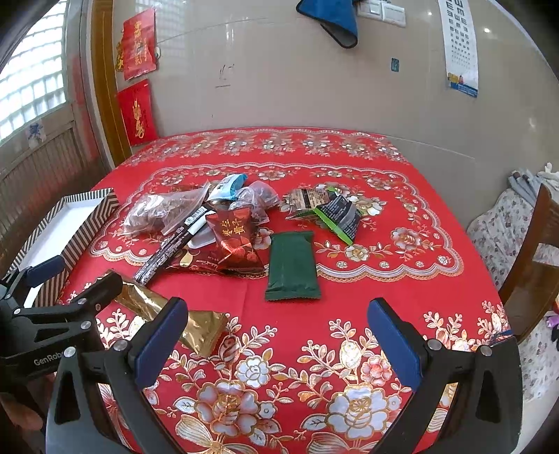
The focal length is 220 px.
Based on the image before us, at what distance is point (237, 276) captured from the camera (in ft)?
0.724

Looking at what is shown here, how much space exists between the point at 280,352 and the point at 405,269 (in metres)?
0.167

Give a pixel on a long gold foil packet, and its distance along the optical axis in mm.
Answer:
[203, 331], 154 mm

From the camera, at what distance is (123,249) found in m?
0.249

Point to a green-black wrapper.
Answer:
(335, 213)

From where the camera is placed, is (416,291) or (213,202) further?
(213,202)

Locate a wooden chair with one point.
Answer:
[538,251]

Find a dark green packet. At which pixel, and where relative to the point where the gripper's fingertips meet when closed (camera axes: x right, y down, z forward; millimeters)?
[292,267], offset (14, -4, 88)

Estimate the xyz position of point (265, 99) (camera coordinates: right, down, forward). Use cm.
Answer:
(-3.7, -43.5, 58.9)

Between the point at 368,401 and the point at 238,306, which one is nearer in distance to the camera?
the point at 368,401

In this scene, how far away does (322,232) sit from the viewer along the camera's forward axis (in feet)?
0.877

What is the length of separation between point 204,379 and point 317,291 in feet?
0.431

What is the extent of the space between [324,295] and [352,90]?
0.646 meters

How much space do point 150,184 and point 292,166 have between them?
298 millimetres

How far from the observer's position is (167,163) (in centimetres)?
45.9

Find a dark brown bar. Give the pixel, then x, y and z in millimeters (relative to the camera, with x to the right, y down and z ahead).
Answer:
(171,244), at (-122, 11, 227)

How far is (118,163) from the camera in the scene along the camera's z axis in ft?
2.198

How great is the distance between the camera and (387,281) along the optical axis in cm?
20.7

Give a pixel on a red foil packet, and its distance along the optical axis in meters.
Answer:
(236, 241), 0.220 meters

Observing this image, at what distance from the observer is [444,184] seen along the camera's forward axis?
0.680m

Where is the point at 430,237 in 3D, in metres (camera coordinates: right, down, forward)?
(0.220, 0.002, 0.252)

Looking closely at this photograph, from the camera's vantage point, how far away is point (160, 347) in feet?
0.244

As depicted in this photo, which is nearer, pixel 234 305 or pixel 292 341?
pixel 292 341
